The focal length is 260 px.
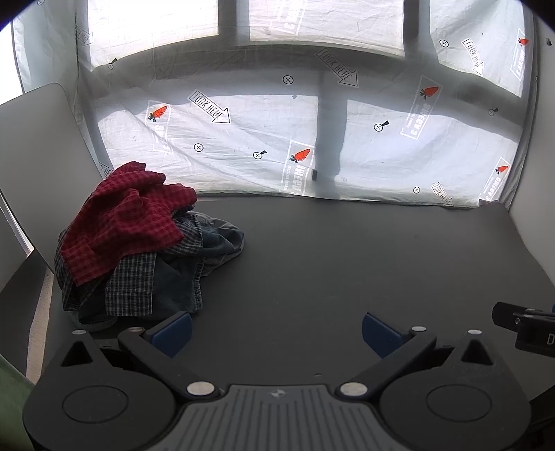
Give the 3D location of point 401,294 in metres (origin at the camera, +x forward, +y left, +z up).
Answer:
(0.575, -0.305, -0.102)

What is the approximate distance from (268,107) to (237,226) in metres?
0.38

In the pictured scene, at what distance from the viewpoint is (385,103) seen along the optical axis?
0.64 m

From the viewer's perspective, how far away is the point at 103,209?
432 mm

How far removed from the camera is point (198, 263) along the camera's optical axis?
592 mm

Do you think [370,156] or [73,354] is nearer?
[73,354]

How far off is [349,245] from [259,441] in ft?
2.30

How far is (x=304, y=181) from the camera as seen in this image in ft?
2.81

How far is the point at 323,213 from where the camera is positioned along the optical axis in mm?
829

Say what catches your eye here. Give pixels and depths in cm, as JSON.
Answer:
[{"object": "red checked garment", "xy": [121, 219], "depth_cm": 41.8}, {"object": "dark plaid shirt", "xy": [132, 288], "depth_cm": 41.8}, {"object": "white translucent sheet", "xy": [243, 139], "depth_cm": 75.6}, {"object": "dark table", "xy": [347, 250], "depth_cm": 69.6}]

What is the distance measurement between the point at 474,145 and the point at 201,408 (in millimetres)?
1085

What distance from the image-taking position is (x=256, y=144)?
77.1cm

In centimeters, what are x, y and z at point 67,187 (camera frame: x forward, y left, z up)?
(61.2, 67.8, 21.3)

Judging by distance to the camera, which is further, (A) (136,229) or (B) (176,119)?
(B) (176,119)

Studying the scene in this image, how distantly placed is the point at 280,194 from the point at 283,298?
1.451 ft

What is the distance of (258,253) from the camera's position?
0.69 m

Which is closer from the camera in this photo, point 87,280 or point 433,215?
point 87,280

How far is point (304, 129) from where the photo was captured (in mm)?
731
